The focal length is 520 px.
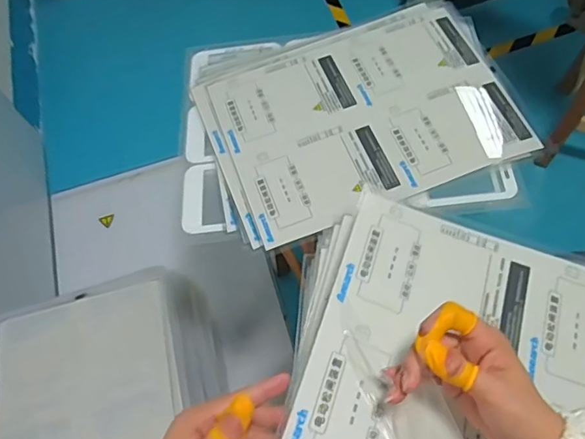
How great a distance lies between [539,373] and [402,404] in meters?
0.14

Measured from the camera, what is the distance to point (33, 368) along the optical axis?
90.7 centimetres

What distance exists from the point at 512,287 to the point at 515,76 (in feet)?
4.24

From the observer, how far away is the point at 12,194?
131.2cm

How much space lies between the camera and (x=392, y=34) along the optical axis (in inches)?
29.15

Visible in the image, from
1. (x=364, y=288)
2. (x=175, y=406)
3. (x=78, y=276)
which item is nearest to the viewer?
(x=364, y=288)

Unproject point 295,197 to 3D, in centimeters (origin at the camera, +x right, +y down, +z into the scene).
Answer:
(0.5, -2.7, 63.7)

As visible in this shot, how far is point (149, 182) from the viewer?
4.635 ft

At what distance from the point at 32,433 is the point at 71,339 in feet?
0.49

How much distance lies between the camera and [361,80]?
708 millimetres

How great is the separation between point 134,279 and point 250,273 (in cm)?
27.6

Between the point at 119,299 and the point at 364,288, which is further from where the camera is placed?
the point at 119,299

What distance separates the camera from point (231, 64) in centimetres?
76.5

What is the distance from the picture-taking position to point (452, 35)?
72.6 centimetres

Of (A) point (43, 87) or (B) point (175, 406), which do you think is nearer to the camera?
(B) point (175, 406)

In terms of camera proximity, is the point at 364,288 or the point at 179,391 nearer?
the point at 364,288

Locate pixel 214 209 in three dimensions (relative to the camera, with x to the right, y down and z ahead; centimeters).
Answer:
(-9.4, -1.3, 65.0)

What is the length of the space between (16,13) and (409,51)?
167.1 centimetres

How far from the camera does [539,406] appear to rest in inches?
14.16

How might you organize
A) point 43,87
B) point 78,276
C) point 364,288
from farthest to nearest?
point 43,87 → point 78,276 → point 364,288

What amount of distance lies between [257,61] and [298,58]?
0.201 feet

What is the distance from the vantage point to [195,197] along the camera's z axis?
0.66 m

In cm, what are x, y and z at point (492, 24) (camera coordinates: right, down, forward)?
(64.4, -62.7, 160.6)
